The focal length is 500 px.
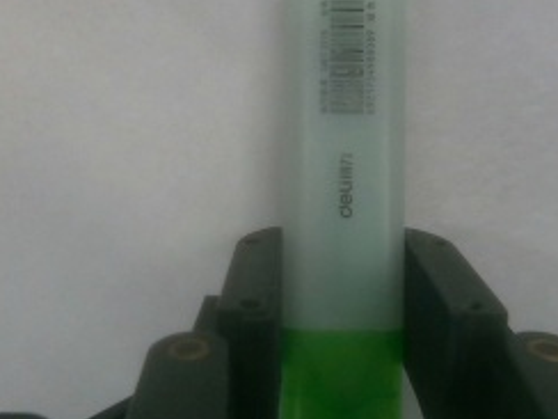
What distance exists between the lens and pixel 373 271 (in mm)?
79

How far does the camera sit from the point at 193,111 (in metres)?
0.117

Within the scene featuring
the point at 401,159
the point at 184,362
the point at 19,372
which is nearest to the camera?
the point at 184,362

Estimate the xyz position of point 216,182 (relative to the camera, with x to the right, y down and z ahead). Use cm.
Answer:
(-1.4, -0.6, 11.6)

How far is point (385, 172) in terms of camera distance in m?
0.080

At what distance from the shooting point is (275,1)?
11.8 centimetres

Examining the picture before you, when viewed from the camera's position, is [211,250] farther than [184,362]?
Yes

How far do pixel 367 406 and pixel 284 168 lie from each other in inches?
1.61

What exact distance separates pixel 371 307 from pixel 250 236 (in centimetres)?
4.0

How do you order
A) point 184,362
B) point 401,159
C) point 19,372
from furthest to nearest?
point 19,372 → point 401,159 → point 184,362

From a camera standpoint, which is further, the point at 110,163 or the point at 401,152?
the point at 110,163

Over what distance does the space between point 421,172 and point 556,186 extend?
32mm

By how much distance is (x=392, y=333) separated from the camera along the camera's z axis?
7.9cm

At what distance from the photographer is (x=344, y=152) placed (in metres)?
0.080

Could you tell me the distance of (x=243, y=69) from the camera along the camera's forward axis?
0.117 meters

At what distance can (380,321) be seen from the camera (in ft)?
0.258

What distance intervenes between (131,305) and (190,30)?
0.065 meters

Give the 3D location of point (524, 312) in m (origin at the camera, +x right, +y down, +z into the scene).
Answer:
(0.057, 0.024, 0.112)

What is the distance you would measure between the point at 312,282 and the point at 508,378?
32mm

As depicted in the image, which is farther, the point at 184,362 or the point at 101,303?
the point at 101,303

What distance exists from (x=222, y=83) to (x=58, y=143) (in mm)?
40

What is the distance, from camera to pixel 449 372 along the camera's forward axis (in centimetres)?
6.6

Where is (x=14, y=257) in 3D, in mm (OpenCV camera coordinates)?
(-61, 11, 116)
